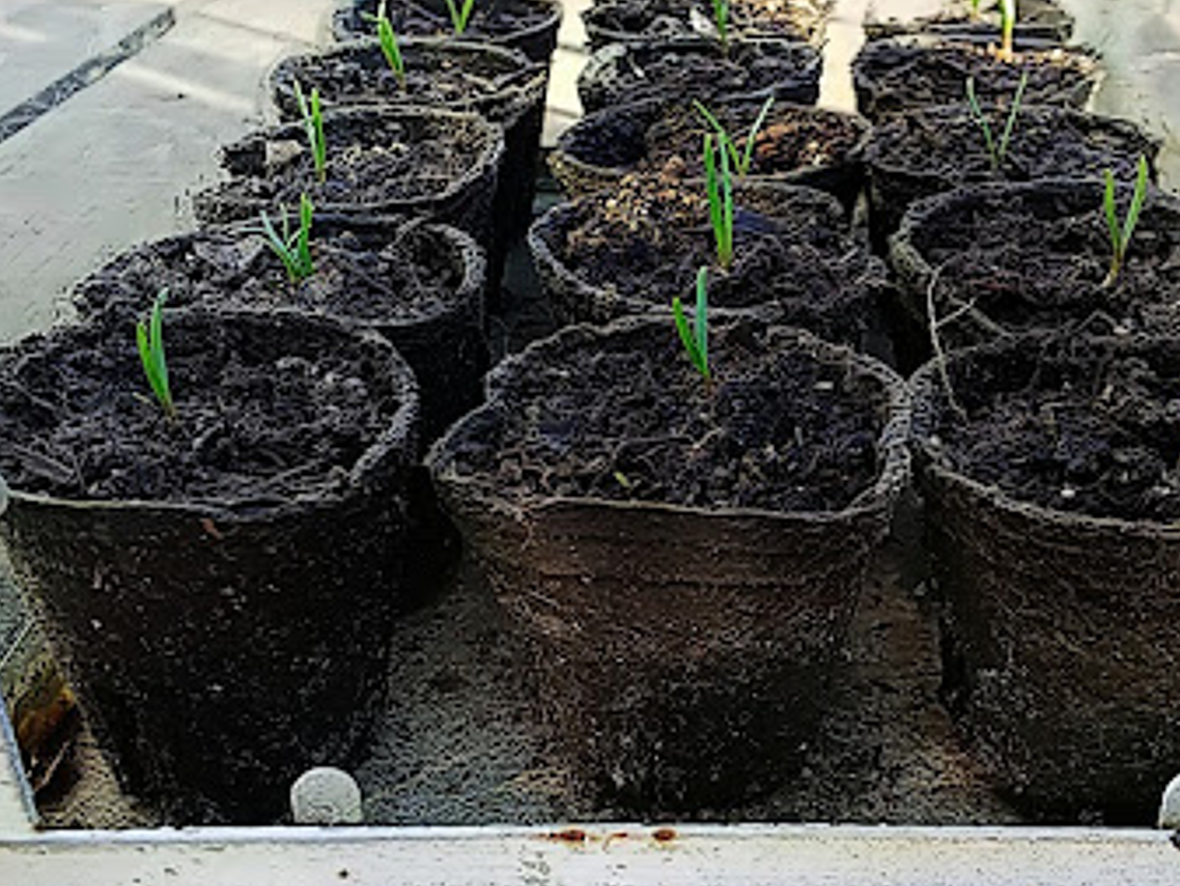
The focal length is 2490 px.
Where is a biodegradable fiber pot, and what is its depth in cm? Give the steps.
Position in the image: (208, 541)
Opposite edges: (166, 313), (267, 817)
Span in pixels = sqrt((267 - 166)^2 + (817 - 313)^2) = 514 px
True span: about 8.4 cm
Depth = focal length * true span / span in pixels = 2490 * 8.4 / 514 = 40.7 cm
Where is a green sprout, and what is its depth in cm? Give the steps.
Position in the image: (719, 197)
Opposite edges: (709, 131), (726, 267)
Span in pixels = sqrt((726 - 709)^2 + (267 - 131)^2) = 137 px
True span: about 2.8 cm
Depth = focal length * true span / span in pixels = 2490 * 2.8 / 137 = 50.9 cm
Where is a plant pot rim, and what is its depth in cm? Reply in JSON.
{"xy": [1146, 527], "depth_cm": 38.4}
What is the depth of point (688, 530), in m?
0.392
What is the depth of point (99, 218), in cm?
52.7
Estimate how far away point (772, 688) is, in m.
0.408
